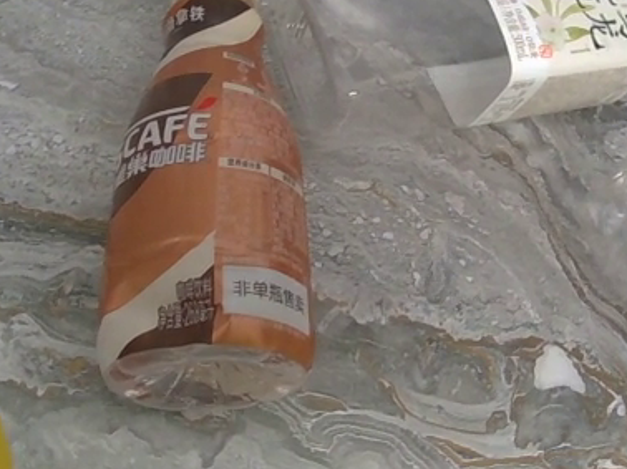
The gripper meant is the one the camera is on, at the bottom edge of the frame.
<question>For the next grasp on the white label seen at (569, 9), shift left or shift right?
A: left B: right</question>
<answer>B</answer>
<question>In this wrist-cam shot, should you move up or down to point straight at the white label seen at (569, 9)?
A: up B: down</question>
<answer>A</answer>
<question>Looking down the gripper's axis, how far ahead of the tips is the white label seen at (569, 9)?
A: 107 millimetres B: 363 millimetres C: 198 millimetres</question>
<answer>C</answer>
